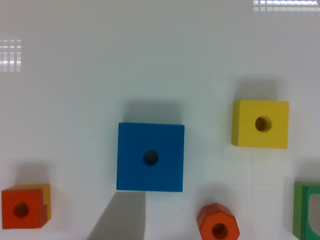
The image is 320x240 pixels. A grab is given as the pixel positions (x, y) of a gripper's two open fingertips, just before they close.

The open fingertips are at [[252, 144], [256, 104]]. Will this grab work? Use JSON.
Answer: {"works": false, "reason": "too_narrow"}

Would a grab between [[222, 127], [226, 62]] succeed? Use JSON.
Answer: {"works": false, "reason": "slips"}

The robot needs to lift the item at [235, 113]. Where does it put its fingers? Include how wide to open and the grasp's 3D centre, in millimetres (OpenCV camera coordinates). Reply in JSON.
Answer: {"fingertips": [[223, 123], [290, 124]], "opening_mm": 74, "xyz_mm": [106, 5, 340]}

